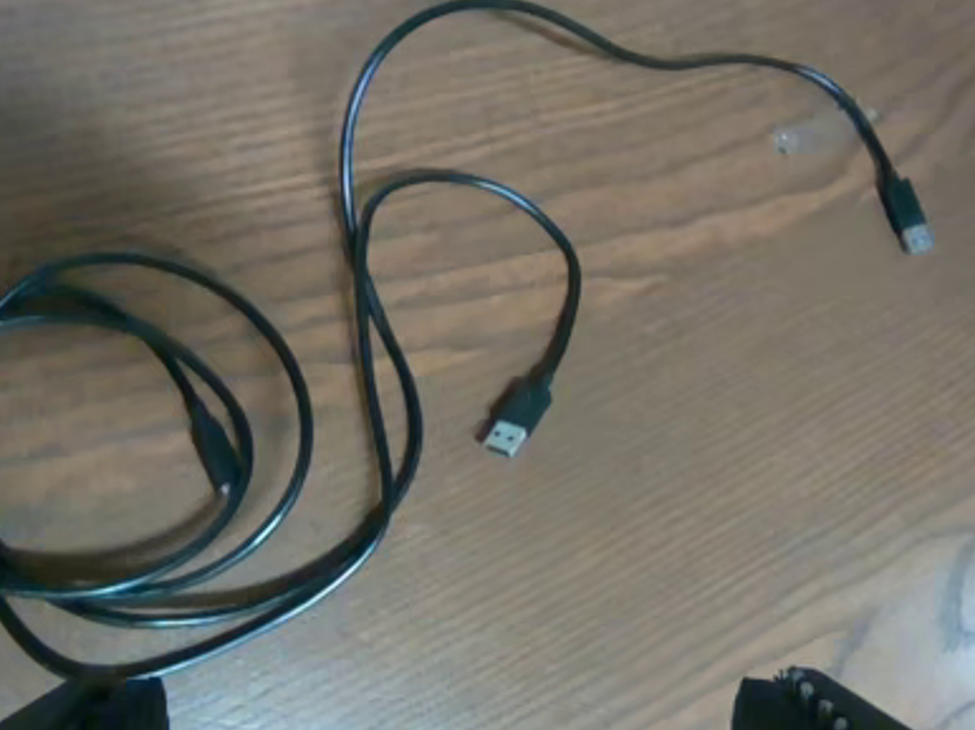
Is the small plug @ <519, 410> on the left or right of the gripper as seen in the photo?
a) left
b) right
b)

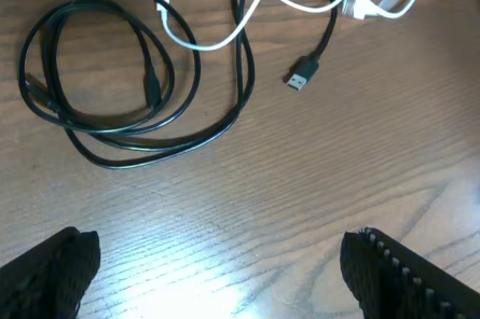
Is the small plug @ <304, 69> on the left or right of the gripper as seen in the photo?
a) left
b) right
b)

